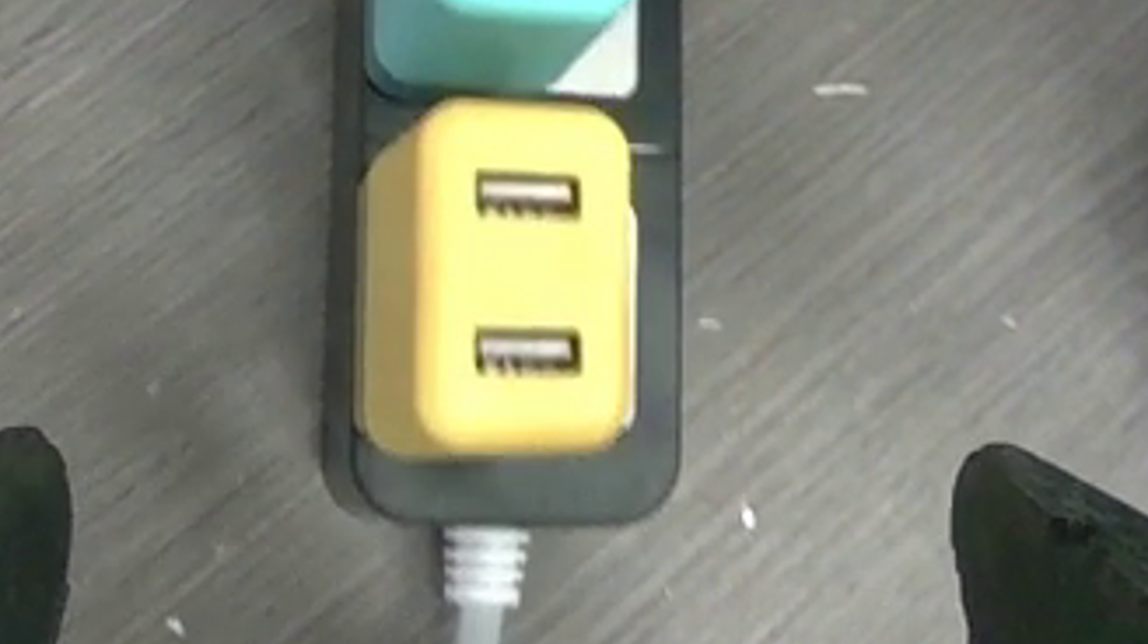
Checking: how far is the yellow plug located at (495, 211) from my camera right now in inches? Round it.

7

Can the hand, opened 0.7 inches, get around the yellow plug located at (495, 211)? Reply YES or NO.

NO

